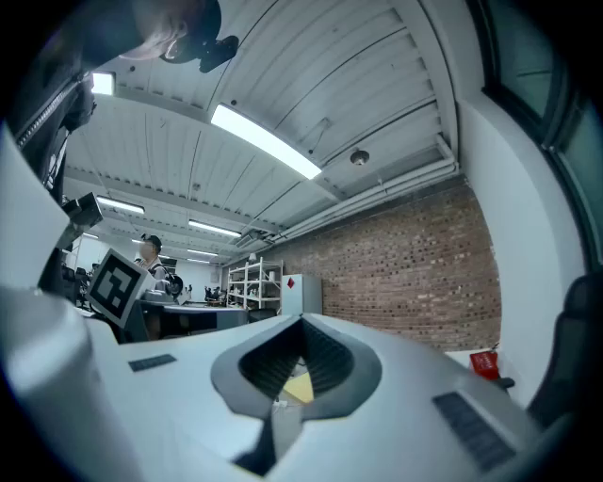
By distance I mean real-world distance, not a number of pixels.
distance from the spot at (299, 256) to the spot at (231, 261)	3.34 m
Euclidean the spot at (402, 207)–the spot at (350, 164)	0.94 m
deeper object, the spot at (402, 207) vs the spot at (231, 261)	the spot at (231, 261)
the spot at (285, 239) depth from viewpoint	3.33 m
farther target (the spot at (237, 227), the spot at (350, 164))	the spot at (237, 227)
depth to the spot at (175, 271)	4.13 m
